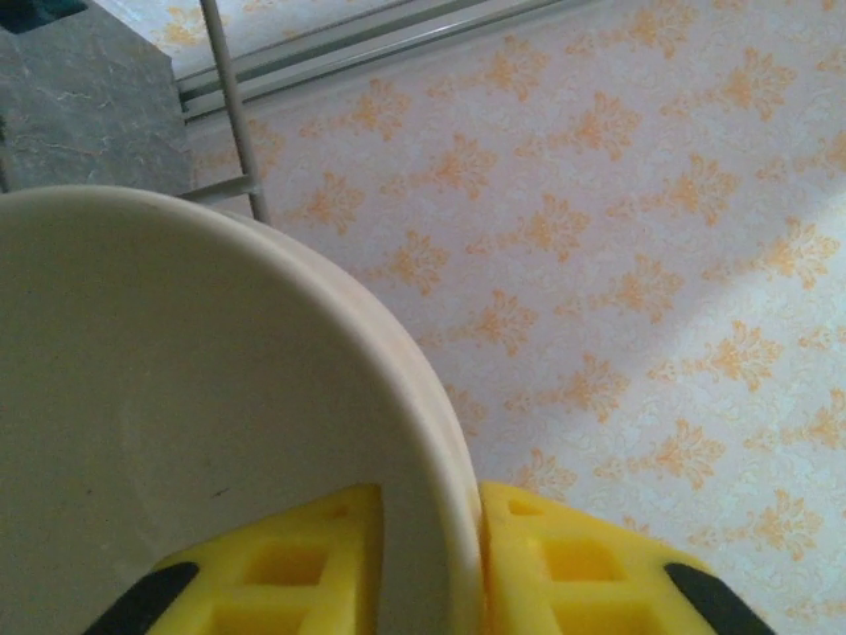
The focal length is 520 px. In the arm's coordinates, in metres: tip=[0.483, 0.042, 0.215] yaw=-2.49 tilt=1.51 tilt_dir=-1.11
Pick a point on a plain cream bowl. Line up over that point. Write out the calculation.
Plain cream bowl: at (159, 397)
Where the gripper would land: (20, 583)
Offset right in the picture: about -0.016 m, after correcting for the viewing angle (in raw pixels, the point is right of the landing spot)
Offset up in the picture: about 0.031 m
Picture right, in the arm's axes = (cos(yaw), sin(yaw)) = (cos(-2.49), sin(-2.49)) = (-0.795, -0.606)
Picture up, in the arm's axes = (-sin(yaw), cos(yaw)) = (0.606, -0.795)
Move = offset right * picture right + offset up * picture up = -0.016 * (-0.795, -0.606) + 0.031 * (0.606, -0.795) = (0.032, -0.015) m
Target = tip + move = (0.483, 0.042) + (0.032, -0.015) = (0.515, 0.027) m
Distance to move = sqrt(0.032^2 + (-0.015)^2) = 0.035 m
Lined up before moving (within 0.02 m)? 0.035 >= 0.02, so no
